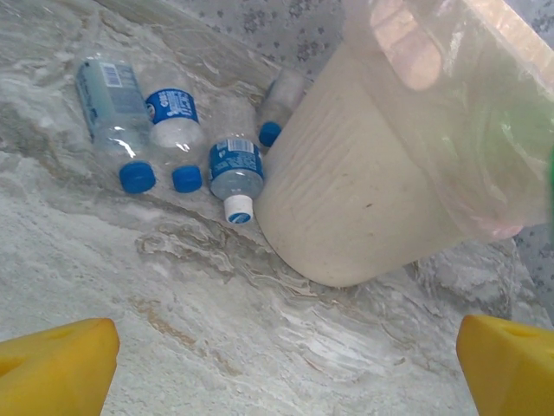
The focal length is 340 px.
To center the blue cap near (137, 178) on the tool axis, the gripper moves 5.6 inches to the left and 1.7 inches down.
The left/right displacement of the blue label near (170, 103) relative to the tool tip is 5.0 inches to the left.
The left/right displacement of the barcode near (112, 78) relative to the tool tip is 7.0 inches to the left.
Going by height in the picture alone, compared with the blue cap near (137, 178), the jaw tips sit lower.
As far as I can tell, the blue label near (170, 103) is 14.7 inches from the camera.
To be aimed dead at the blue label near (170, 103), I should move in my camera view up.
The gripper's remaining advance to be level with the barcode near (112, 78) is 11.7 inches.
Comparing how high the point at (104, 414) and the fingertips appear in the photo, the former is lower.
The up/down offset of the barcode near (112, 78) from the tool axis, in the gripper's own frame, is 1.7 inches up.
